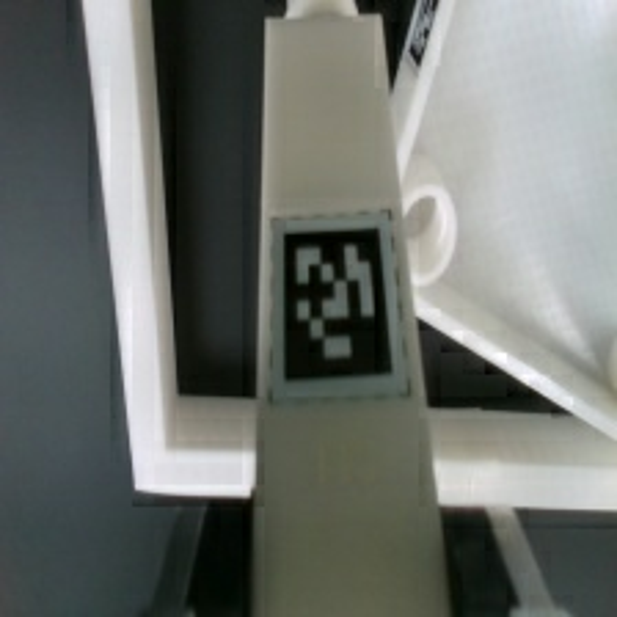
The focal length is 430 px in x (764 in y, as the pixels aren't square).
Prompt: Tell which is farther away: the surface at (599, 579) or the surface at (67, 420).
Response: The surface at (599, 579)

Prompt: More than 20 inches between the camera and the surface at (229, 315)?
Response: No

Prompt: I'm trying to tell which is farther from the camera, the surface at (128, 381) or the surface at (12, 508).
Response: The surface at (12, 508)

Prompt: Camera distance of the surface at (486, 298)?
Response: Roughly 10.6 inches

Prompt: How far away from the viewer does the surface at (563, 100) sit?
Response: Roughly 9.3 inches

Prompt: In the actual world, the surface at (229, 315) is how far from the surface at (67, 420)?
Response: Roughly 4.6 inches

